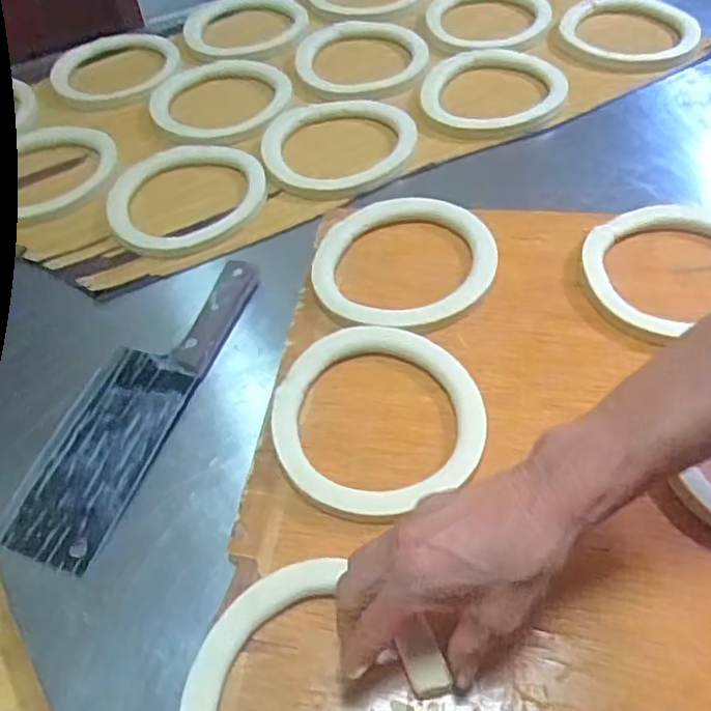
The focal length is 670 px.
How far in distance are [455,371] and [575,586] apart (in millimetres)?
174

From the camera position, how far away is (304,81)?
2.572 feet

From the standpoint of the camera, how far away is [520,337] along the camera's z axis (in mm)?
537

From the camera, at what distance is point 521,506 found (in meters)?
0.320

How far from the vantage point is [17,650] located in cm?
42.3

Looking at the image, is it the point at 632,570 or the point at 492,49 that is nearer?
the point at 632,570

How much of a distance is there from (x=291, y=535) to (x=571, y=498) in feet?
0.668

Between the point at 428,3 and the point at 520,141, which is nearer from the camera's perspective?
the point at 520,141

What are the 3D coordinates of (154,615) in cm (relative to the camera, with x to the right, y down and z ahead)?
(-12.9, 16.7, 43.1)

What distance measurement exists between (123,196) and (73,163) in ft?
0.389

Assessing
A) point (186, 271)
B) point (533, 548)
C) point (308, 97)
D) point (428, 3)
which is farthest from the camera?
point (428, 3)

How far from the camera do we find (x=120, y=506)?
0.474 m

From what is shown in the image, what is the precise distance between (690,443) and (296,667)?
254mm

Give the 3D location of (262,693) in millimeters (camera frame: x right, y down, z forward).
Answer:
(-54, 196, 388)

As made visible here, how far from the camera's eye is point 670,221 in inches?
23.35

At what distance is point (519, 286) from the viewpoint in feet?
1.869

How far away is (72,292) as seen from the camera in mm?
616

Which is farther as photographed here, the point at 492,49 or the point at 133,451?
the point at 492,49

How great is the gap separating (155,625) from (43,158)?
55.2cm

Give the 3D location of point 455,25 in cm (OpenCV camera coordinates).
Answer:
(13.2, -43.7, 88.6)

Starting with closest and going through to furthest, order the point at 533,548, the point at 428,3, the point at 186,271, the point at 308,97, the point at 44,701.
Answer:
the point at 533,548, the point at 44,701, the point at 186,271, the point at 308,97, the point at 428,3

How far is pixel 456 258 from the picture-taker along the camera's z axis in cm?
60.1

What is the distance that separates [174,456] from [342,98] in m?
0.466
